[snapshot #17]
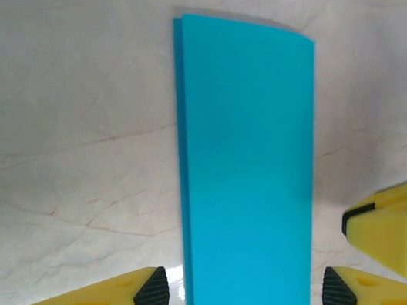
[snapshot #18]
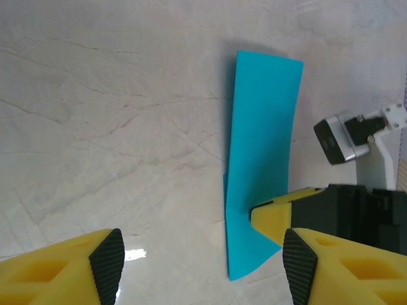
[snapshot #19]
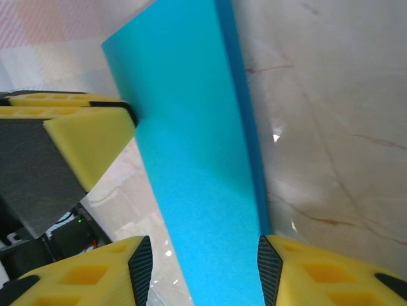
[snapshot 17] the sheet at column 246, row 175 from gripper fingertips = 9 cm.
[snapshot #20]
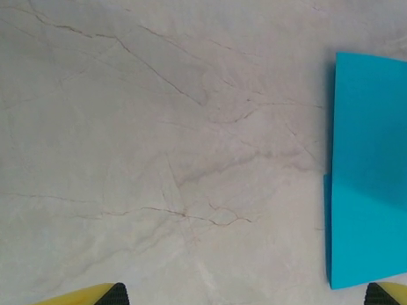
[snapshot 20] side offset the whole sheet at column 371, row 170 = Right by 12 cm.
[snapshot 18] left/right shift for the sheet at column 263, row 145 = Right by 6 cm.
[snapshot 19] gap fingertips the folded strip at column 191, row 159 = 4 cm.
